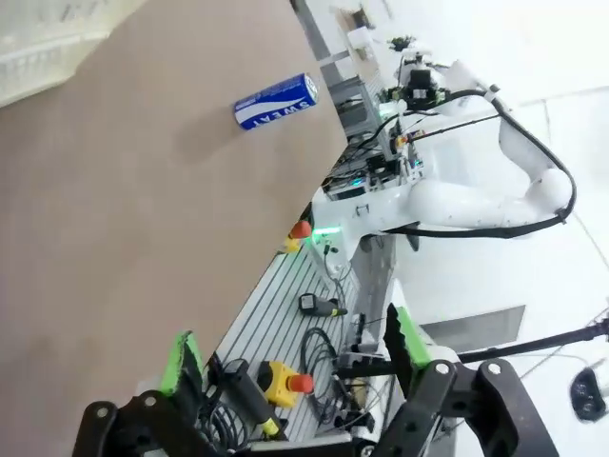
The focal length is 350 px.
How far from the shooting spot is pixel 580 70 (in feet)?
9.574

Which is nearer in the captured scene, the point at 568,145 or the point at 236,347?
the point at 236,347

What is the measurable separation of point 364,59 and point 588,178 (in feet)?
12.203

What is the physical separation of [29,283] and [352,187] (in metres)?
2.942

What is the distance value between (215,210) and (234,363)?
0.971ft

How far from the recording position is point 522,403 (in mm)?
79

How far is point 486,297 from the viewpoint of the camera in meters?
3.280

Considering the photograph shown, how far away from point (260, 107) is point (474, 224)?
58.5 centimetres

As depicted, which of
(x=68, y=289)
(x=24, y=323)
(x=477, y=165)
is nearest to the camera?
(x=24, y=323)

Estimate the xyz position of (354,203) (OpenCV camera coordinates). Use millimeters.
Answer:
(139, -85, 946)

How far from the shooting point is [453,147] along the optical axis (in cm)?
290.6

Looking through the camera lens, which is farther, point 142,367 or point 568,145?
point 568,145

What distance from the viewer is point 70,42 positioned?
0.597ft

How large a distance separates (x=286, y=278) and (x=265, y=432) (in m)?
0.370

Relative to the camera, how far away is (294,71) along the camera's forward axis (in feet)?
2.489

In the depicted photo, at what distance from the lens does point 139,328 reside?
0.306m

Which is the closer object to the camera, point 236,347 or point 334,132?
point 236,347

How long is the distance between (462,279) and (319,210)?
3244 millimetres

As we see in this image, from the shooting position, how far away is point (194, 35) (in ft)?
1.478

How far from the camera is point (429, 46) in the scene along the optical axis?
3.521 meters

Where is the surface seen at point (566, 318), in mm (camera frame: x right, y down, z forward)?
(2500, 804, 2538)

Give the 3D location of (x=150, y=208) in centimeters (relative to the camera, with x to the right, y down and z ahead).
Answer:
(-16.6, -2.7, 34.7)

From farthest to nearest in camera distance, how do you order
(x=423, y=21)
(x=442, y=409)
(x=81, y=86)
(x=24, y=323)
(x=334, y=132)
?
1. (x=423, y=21)
2. (x=334, y=132)
3. (x=81, y=86)
4. (x=24, y=323)
5. (x=442, y=409)
